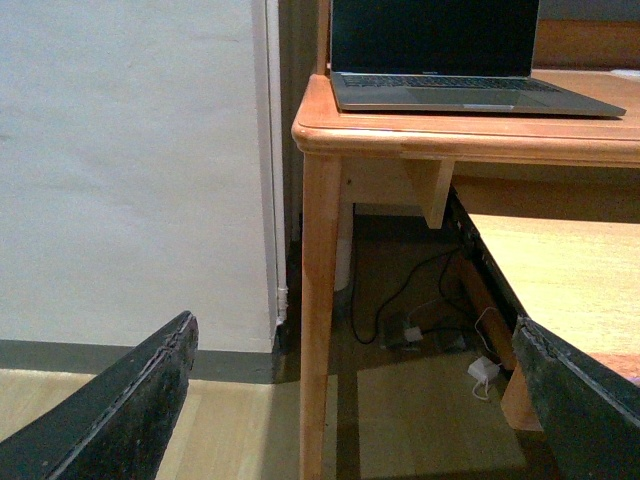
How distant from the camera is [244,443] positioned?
877mm

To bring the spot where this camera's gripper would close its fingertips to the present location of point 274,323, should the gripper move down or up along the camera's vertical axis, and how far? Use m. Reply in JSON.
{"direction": "down", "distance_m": 0.166}

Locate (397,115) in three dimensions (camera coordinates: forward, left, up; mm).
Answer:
(390, -77, 127)

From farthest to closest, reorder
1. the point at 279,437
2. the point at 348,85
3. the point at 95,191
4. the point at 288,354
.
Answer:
1. the point at 288,354
2. the point at 279,437
3. the point at 95,191
4. the point at 348,85

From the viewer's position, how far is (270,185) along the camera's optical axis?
0.76 meters

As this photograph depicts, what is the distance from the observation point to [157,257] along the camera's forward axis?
804 mm

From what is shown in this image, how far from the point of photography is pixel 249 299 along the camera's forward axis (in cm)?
85.7

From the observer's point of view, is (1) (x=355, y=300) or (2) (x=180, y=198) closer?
(2) (x=180, y=198)

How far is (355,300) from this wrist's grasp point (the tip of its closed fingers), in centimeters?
123.0

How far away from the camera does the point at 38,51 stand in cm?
60.6

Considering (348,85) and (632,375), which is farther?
(348,85)

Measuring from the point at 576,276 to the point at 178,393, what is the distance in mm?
317

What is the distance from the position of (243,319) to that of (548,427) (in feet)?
2.75

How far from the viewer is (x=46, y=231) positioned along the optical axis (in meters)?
0.77

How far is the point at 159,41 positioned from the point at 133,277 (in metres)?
0.47

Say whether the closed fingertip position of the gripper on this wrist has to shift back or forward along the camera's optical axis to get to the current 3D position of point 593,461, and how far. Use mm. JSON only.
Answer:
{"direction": "back", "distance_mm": 25}

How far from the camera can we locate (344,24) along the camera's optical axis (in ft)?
1.82

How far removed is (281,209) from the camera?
83.7 cm

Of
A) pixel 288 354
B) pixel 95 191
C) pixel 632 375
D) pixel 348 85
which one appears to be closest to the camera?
pixel 632 375

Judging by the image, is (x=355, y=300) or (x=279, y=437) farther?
(x=355, y=300)

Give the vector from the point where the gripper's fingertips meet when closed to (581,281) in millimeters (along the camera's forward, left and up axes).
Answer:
(200, -191, -6)

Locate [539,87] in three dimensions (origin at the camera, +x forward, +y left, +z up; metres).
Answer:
(0.507, -0.282, 0.202)

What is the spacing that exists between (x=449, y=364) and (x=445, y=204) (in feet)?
2.66

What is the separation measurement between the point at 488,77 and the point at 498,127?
24.9 cm

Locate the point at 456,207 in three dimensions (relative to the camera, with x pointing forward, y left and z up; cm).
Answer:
(39.7, -13.7, 3.8)

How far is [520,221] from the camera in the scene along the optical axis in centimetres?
37.9

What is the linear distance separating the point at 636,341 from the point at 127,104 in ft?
2.32
